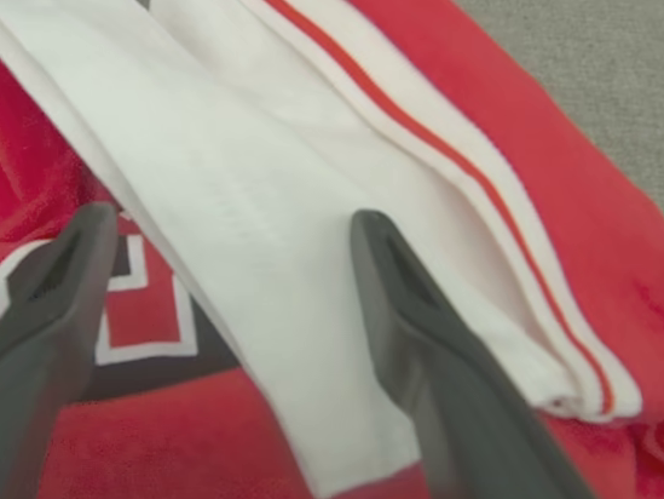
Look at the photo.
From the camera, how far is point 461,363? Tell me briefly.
From the lens, point 461,363 is about 8.0 cm away.
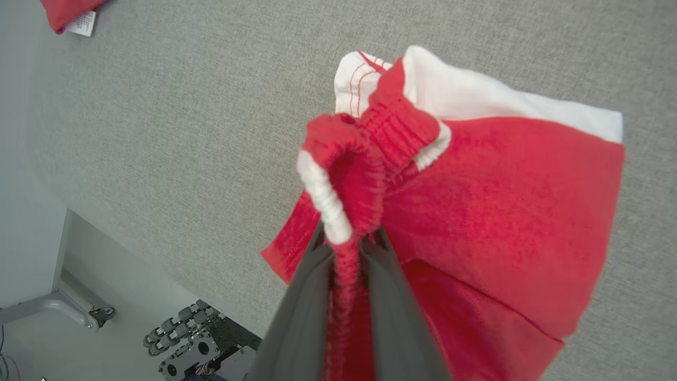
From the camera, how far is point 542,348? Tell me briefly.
From the lens, point 542,348 is about 14.6 cm away.
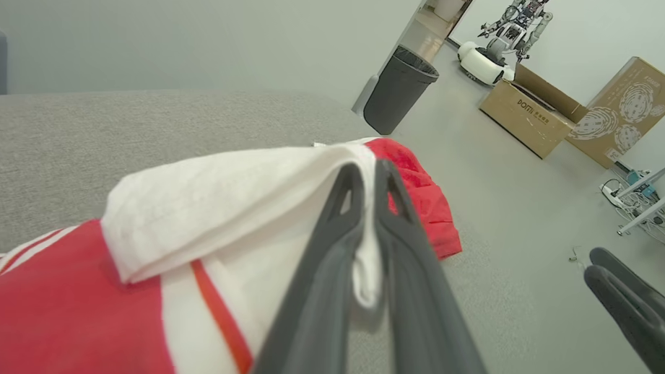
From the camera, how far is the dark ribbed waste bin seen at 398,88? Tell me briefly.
From the lens, the dark ribbed waste bin seen at 398,88 is about 125.7 cm away.
